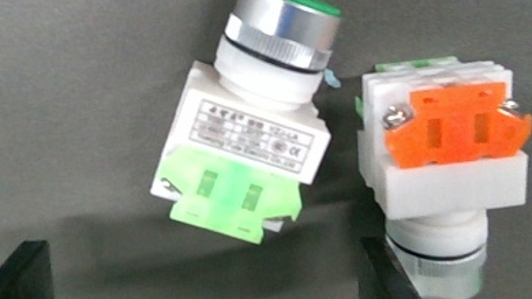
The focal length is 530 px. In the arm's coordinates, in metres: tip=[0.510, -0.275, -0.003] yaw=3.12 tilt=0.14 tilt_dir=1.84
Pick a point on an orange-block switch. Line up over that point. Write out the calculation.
Orange-block switch: at (461, 122)
Going straight down, the gripper lands at: (207, 265)
Error right in the image ~ 0.066 m
Error up in the image ~ 0.055 m
Image right, in the arm's axes = (cos(yaw), sin(yaw)) = (cos(3.12), sin(3.12)) = (-1.000, 0.022)
Image up, in the arm's axes = (-sin(yaw), cos(yaw)) = (-0.022, -1.000)
Move = error right * image right + error up * image up = 0.066 * (-1.000, 0.022) + 0.055 * (-0.022, -1.000) = (-0.067, -0.054) m
Target = tip + move = (0.510, -0.275) + (-0.067, -0.054) = (0.443, -0.329) m
Distance to move = sqrt((-0.067)**2 + (-0.054)**2) = 0.086 m
Lined up to begin with (within 0.02 m)? 0.086 >= 0.02, so no
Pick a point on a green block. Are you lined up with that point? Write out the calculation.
Green block: at (228, 197)
Going straight down, the gripper lands at: (207, 265)
Error right in the image ~ 0.007 m
Error up in the image ~ 0.036 m
Image right, in the arm's axes = (cos(yaw), sin(yaw)) = (cos(3.12), sin(3.12)) = (-1.000, 0.022)
Image up, in the arm's axes = (-sin(yaw), cos(yaw)) = (-0.022, -1.000)
Move = error right * image right + error up * image up = 0.007 * (-1.000, 0.022) + 0.036 * (-0.022, -1.000) = (-0.008, -0.036) m
Target = tip + move = (0.510, -0.275) + (-0.008, -0.036) = (0.502, -0.311) m
Distance to move = sqrt((-0.008)**2 + (-0.036)**2) = 0.037 m
Lined up (within 0.02 m)? 0.037 >= 0.02, so no
